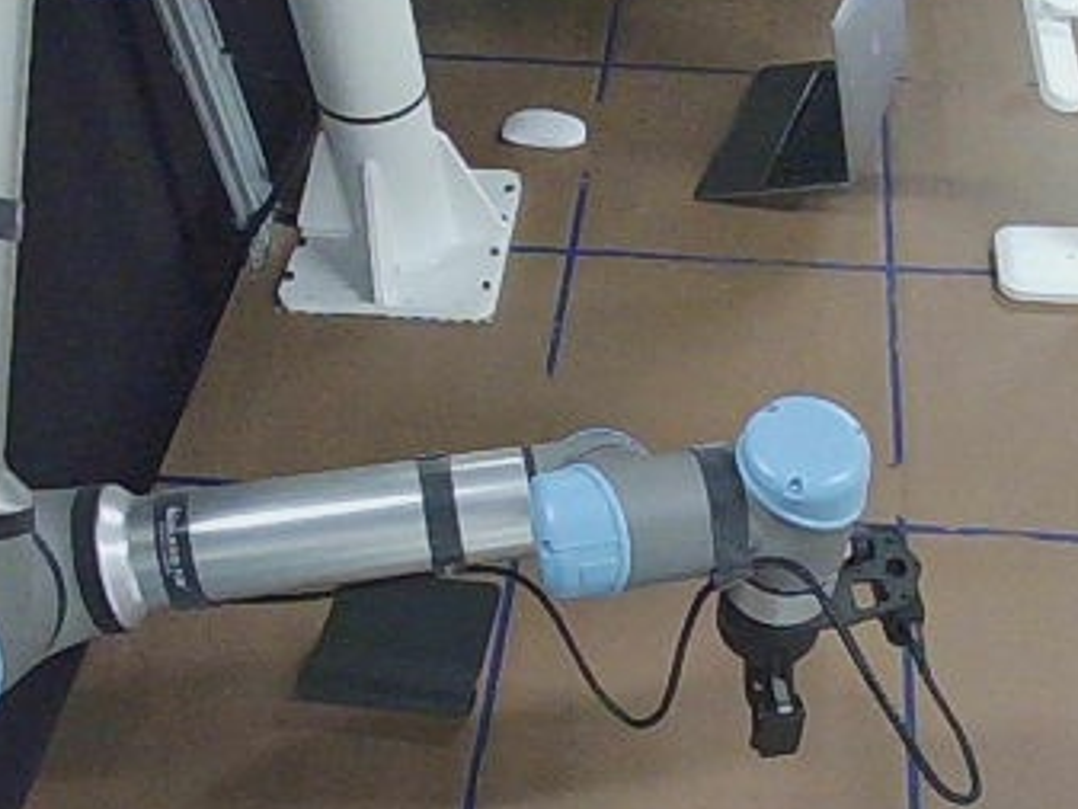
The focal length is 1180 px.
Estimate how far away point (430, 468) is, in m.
0.77
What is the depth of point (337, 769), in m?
1.08
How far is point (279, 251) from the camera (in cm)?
145.9
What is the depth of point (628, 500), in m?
0.65
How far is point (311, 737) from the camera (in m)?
1.10
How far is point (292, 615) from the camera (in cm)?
117.4
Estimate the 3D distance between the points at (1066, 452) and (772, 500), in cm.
74.9
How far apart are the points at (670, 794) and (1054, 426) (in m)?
0.61
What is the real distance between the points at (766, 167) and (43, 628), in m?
1.12
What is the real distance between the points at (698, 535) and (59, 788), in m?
0.74
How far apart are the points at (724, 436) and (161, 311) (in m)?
0.73
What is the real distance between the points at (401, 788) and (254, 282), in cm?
71.3
